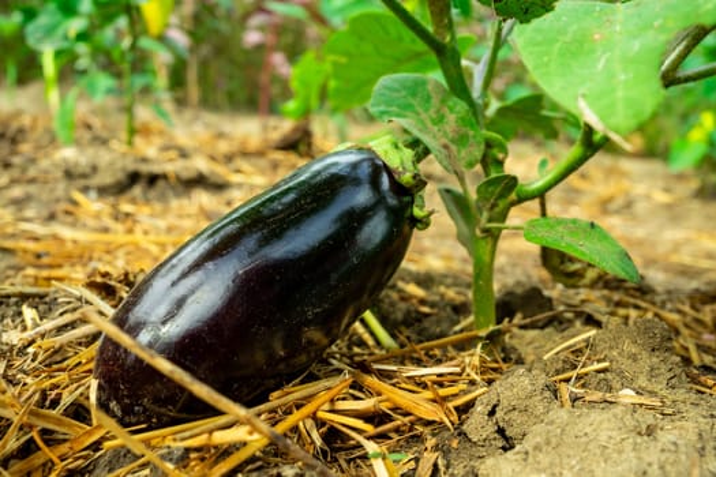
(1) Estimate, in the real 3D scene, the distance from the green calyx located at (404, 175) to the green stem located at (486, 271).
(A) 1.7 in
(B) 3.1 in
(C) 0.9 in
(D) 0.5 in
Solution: (B)
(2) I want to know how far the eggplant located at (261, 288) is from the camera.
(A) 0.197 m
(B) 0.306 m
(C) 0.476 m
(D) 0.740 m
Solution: (C)
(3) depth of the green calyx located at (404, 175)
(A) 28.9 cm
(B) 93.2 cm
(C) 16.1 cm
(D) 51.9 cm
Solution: (D)
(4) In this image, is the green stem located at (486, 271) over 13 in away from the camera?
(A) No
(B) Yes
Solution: (B)
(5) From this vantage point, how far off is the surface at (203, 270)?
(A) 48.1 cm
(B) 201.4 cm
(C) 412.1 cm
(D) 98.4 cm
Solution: (A)
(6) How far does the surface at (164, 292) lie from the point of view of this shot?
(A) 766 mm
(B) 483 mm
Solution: (B)
